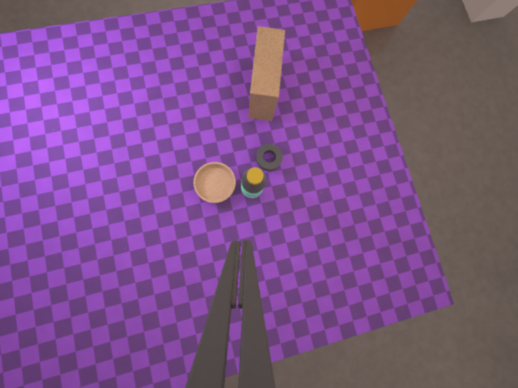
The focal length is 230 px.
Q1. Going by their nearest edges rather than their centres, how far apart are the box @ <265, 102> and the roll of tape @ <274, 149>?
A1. 6.8 centimeters.

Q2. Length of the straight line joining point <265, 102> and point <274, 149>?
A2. 11.0 centimeters.

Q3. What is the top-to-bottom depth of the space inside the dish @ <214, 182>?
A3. 1.3 centimeters.

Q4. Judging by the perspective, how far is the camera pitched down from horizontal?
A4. 81°.

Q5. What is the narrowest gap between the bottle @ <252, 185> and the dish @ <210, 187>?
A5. 1.5 centimeters.

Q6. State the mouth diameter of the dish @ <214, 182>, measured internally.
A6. 8.9 centimeters.

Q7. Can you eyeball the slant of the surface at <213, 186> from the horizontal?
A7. 0°.

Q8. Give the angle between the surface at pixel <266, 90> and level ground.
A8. 0°.

